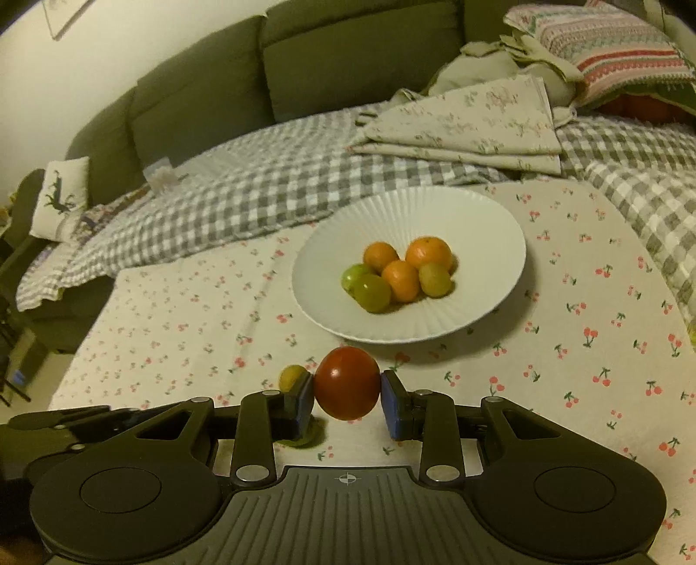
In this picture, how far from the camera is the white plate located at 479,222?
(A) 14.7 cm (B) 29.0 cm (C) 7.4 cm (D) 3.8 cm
(B)
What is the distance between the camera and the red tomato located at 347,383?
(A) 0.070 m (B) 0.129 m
(B)
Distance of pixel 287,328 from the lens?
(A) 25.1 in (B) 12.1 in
(B)
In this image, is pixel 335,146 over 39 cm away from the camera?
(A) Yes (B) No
(A)
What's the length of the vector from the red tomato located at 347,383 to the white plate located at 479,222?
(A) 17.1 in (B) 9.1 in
(B)
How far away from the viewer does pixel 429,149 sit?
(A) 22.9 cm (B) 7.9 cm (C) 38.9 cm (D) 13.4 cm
(C)
